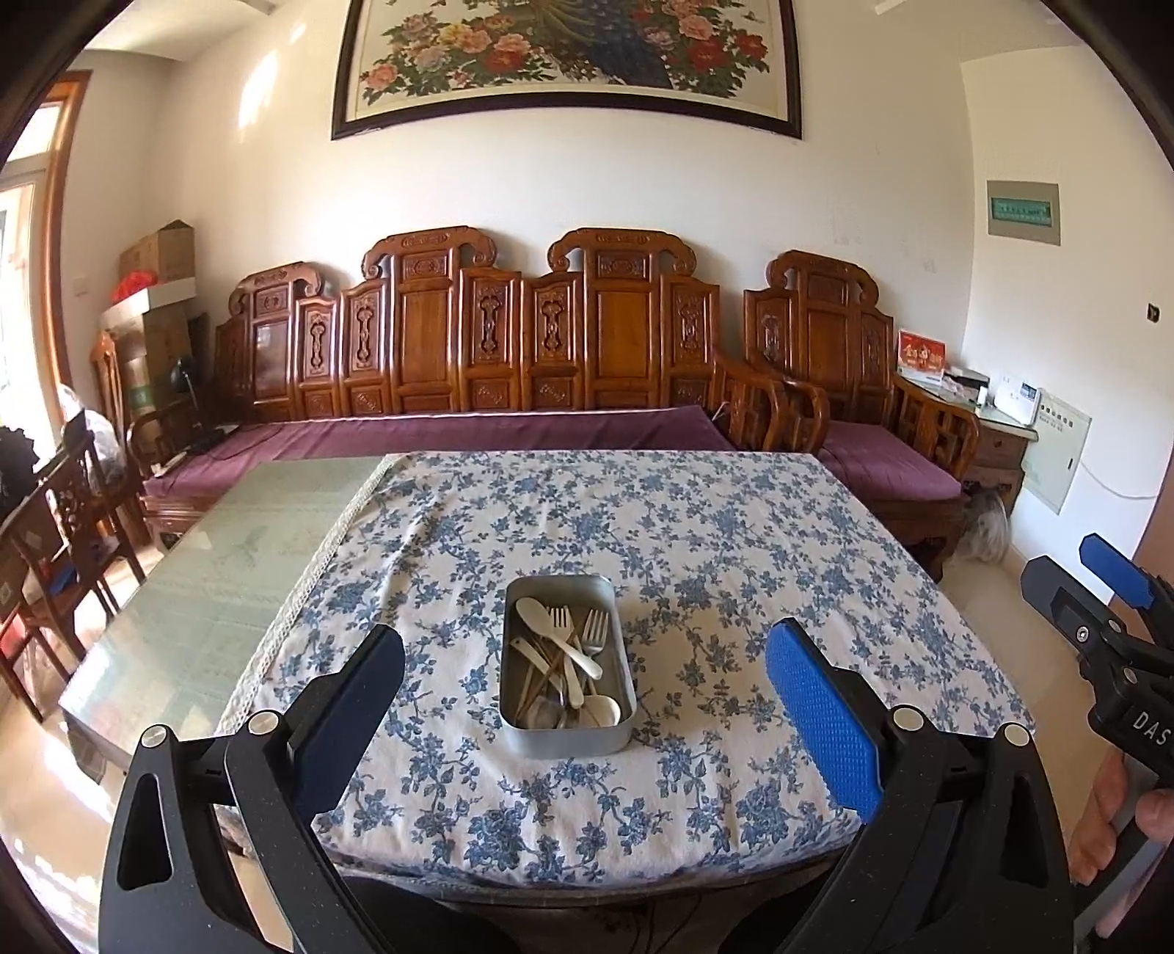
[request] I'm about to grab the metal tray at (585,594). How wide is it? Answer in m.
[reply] 0.136 meters
